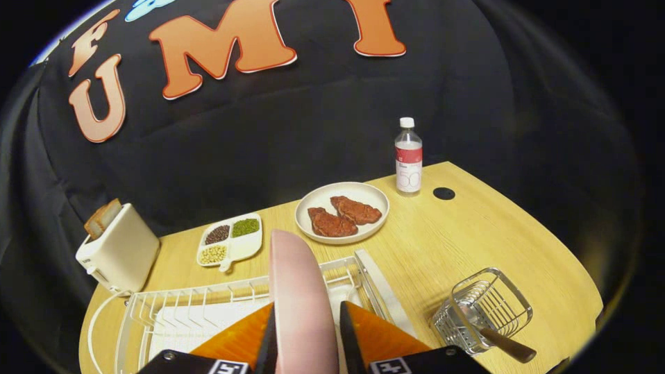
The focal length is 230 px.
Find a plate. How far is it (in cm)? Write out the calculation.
Pixel: (361, 191)
Endpoints: (295, 213), (387, 213)
Size in the image = 387 - 295 = 92 px
Actual size ≈ 18.8 cm
Distance from the camera = focal length · actual size / size in the image = 230 · 18.8 / 92 = 47.0 cm
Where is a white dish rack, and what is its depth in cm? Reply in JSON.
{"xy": [173, 318], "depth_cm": 29.5}
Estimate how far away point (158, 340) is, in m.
0.253
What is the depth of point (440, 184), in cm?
47.7
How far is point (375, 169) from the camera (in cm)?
60.4
